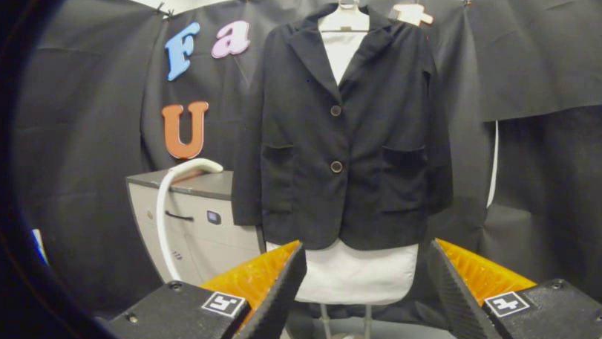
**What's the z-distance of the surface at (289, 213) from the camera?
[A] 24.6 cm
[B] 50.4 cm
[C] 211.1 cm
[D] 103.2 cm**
B

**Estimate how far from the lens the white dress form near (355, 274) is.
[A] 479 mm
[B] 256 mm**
A

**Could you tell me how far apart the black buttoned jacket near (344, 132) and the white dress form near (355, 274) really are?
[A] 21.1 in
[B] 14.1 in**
B

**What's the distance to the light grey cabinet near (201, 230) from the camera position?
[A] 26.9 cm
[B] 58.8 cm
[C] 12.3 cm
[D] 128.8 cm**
B

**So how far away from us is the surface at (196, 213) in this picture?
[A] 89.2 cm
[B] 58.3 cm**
B

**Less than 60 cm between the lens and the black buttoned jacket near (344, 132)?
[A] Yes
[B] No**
A

